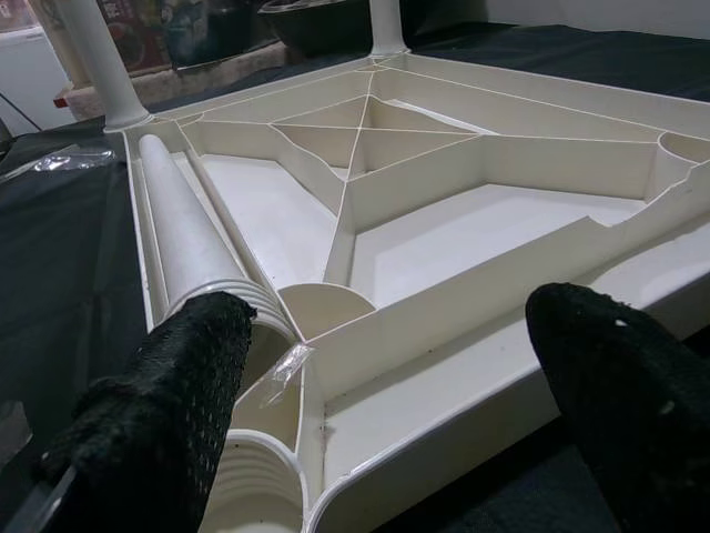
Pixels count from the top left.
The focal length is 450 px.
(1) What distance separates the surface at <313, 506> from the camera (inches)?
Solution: 4.1 inches, roughly.
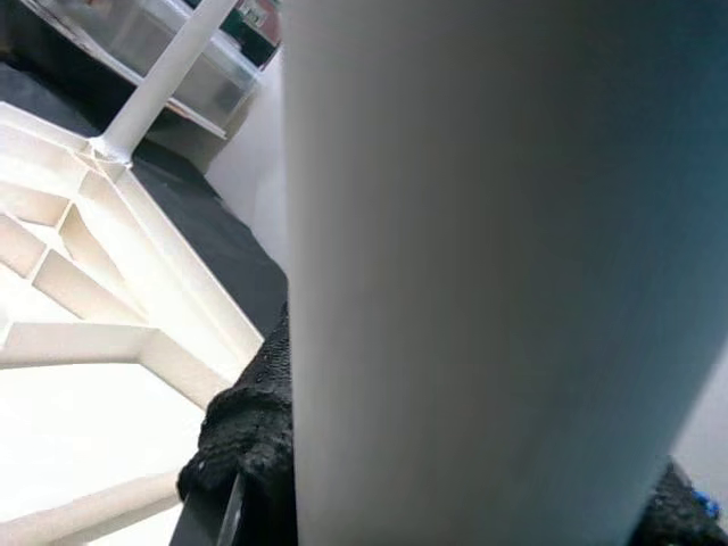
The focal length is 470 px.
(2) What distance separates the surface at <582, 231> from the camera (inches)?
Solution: 1.6 inches, roughly.
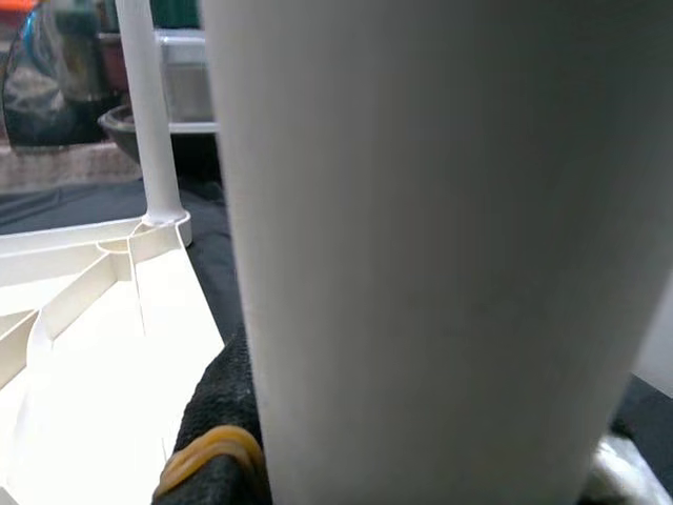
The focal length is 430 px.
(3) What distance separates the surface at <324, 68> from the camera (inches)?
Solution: 1.6 inches, roughly.
